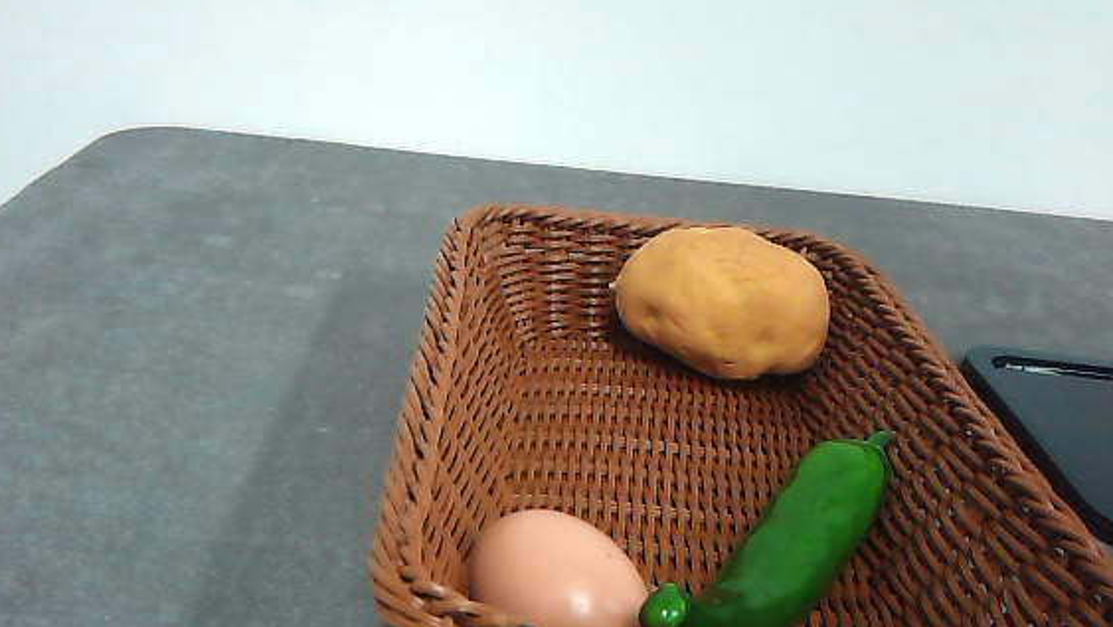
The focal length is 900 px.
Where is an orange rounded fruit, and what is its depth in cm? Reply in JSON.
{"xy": [722, 301], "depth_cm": 37.2}
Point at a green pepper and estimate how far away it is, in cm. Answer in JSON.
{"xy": [793, 546], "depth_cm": 27.4}
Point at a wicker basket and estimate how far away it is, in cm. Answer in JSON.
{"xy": [445, 459], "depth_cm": 27.1}
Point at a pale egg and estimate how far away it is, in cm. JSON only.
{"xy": [554, 572], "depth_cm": 24.9}
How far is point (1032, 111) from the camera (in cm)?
67.1
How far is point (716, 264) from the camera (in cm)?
37.4
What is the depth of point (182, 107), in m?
0.670
